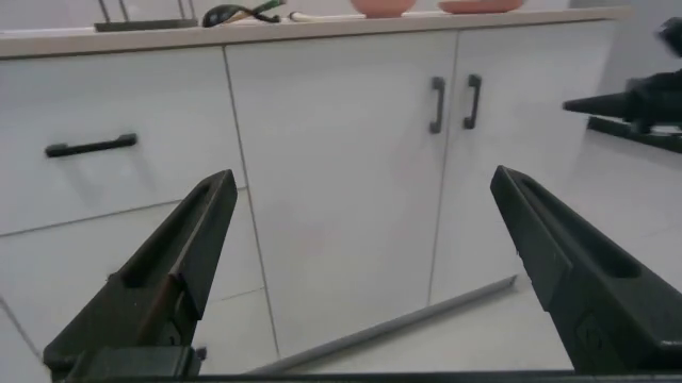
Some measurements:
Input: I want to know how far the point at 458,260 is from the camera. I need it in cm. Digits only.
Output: 89
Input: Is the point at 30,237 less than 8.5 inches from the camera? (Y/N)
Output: N
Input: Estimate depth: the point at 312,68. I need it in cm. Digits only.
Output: 53
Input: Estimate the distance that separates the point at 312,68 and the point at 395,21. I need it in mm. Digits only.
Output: 149
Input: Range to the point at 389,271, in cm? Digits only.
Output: 81
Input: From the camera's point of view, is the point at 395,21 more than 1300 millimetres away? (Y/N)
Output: N
